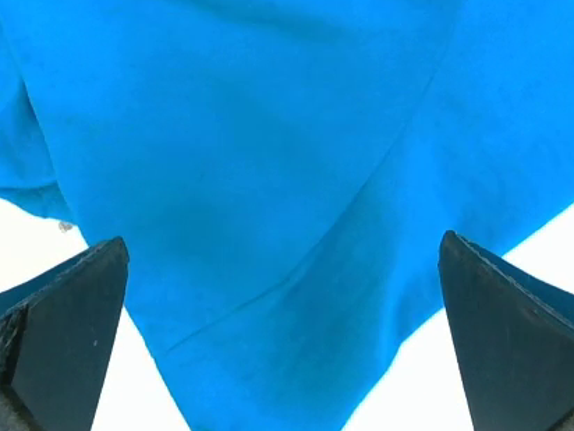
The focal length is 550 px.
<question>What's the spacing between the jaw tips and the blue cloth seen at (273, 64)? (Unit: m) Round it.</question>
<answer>0.08 metres.</answer>
